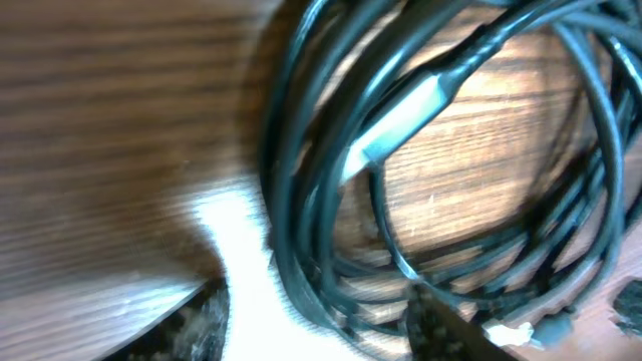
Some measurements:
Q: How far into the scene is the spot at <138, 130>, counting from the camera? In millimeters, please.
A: 71
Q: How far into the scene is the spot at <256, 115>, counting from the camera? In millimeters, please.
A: 78
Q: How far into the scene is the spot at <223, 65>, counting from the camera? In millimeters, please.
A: 71
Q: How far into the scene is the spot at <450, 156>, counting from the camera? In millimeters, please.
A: 107
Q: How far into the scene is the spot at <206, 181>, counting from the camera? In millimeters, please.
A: 82
